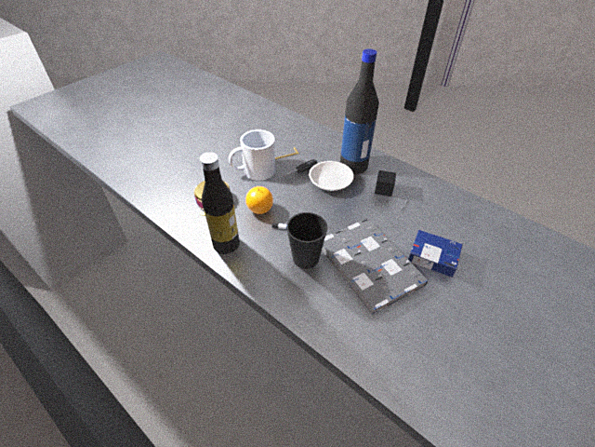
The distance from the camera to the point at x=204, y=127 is 114.9 cm.
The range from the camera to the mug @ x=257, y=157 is 92.9 cm.
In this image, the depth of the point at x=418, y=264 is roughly 79.2 cm.
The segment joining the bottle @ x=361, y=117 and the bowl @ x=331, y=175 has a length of 17.3 cm.
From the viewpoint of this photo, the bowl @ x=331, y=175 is 99.0 cm away.
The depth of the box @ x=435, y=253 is 78.1 cm.
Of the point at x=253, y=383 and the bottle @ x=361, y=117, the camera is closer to the bottle @ x=361, y=117.
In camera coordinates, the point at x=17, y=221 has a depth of 145.9 cm.
